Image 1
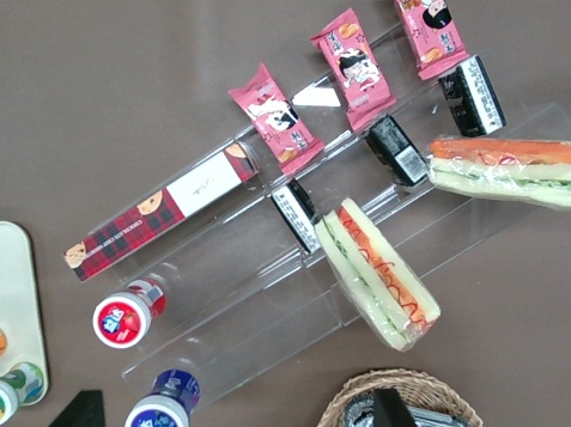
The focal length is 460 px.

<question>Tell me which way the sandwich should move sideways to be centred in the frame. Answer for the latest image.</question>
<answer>left</answer>
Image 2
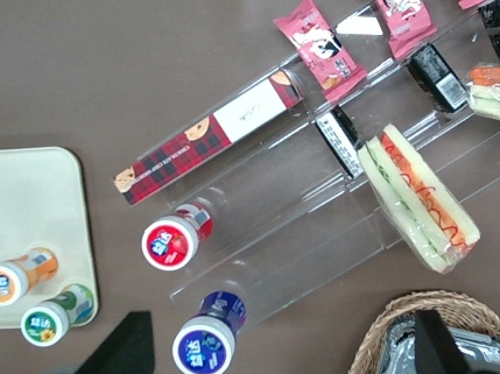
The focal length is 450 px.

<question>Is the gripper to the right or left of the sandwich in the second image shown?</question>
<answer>left</answer>
